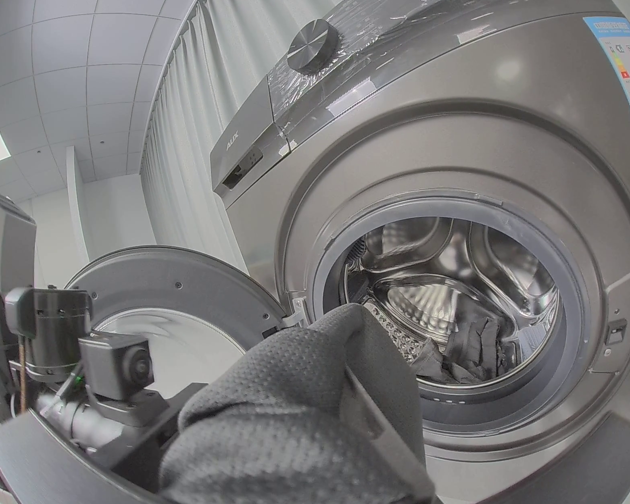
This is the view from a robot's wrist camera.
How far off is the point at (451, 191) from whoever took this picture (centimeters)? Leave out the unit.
14.3
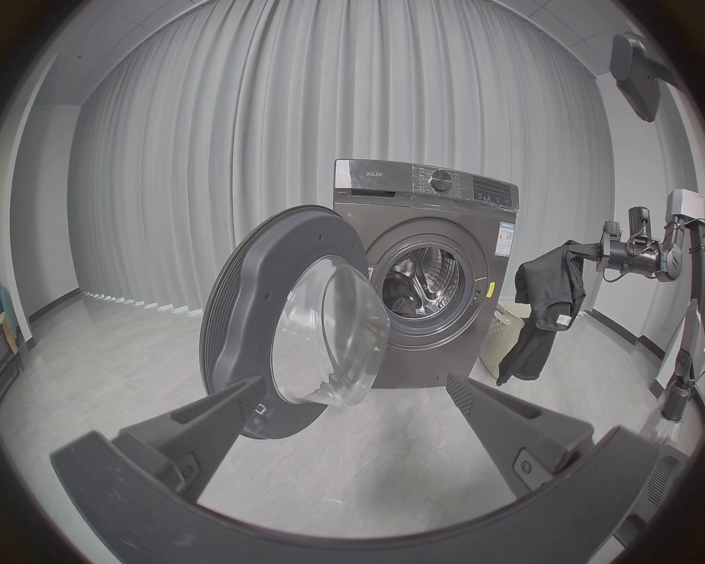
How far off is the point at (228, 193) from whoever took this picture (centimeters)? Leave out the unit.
92.8
